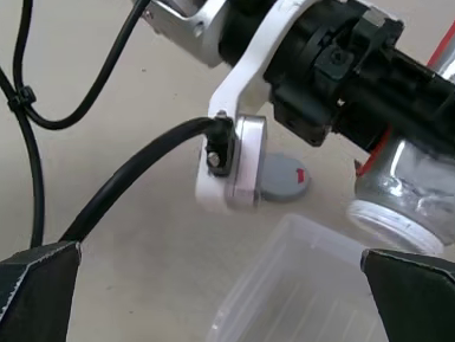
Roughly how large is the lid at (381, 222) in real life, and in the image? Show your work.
Physical size ~ 4.2 cm
Edge pixels: (349, 206), (442, 252)
Apparent size = sqrt((442 - 349)**2 + (252 - 206)**2) = 104 px
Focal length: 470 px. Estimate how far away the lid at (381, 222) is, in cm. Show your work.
Depth = focal length * physical size / apparent size = 470 * 4.2 / 104 = 19.0 cm
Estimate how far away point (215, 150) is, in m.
0.185
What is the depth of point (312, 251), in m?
0.326
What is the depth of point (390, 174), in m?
0.196
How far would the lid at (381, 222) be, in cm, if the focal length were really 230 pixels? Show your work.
Depth = focal length * physical size / apparent size = 230 * 4.2 / 104 = 9.3 cm
